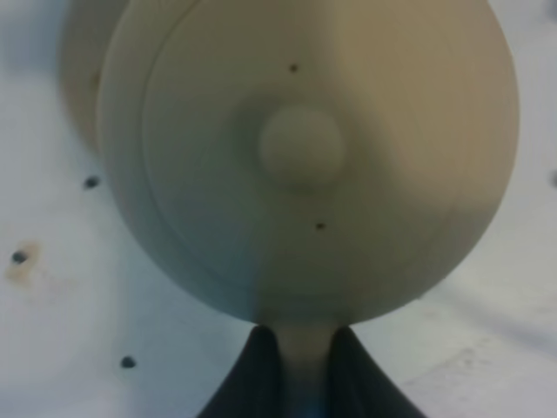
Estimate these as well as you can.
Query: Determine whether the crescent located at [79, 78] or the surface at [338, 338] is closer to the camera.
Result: the surface at [338, 338]
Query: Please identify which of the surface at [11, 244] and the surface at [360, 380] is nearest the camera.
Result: the surface at [360, 380]
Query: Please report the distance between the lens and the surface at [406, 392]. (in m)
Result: 0.280 m
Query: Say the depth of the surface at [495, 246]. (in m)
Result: 0.256 m
